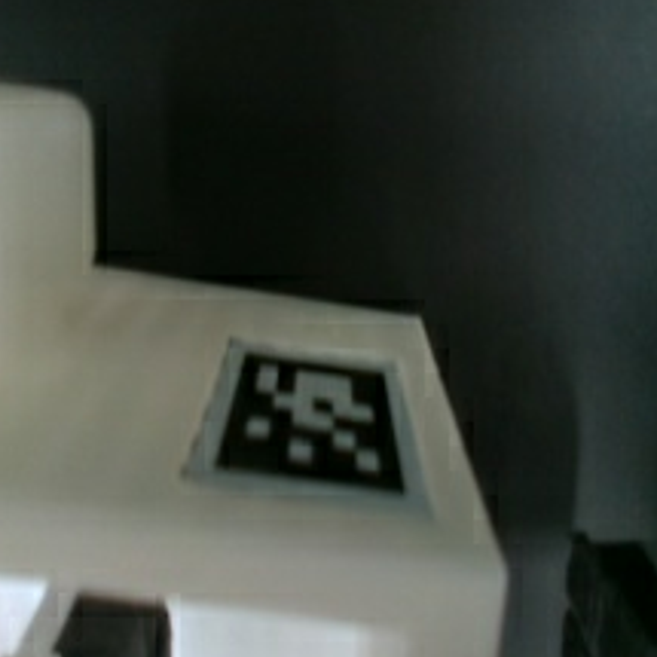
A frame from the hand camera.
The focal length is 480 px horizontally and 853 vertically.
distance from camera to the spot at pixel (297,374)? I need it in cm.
Approx. 6.5 centimeters.
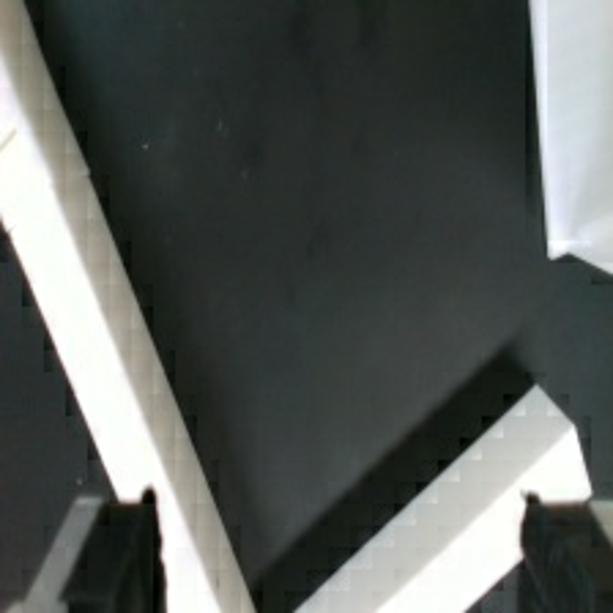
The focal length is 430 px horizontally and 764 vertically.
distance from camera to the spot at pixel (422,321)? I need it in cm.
Approx. 20.4 centimeters.
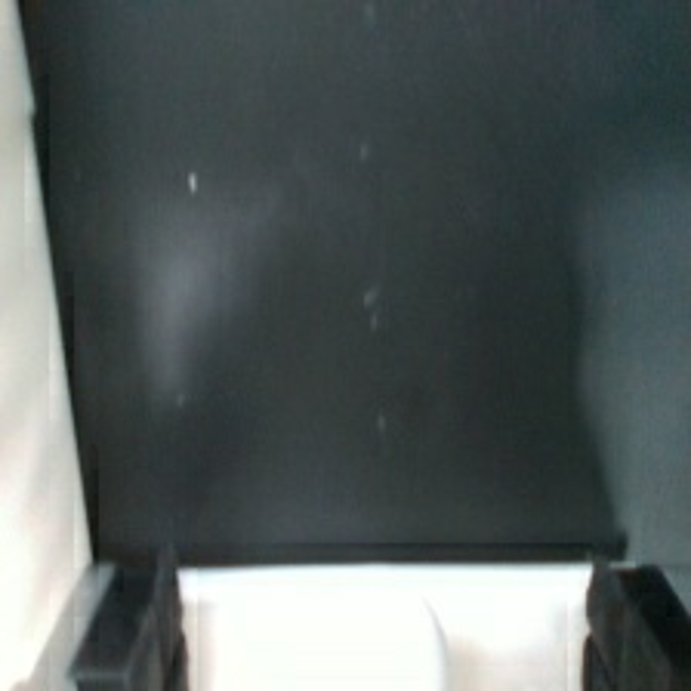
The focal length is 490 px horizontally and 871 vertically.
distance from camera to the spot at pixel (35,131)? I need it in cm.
Approx. 7.2 centimeters.
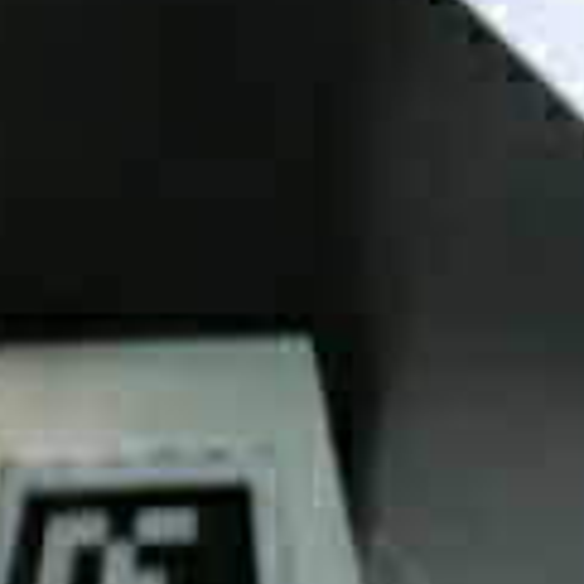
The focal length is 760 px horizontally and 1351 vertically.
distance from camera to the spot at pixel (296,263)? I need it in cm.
Approx. 9.4 centimeters.
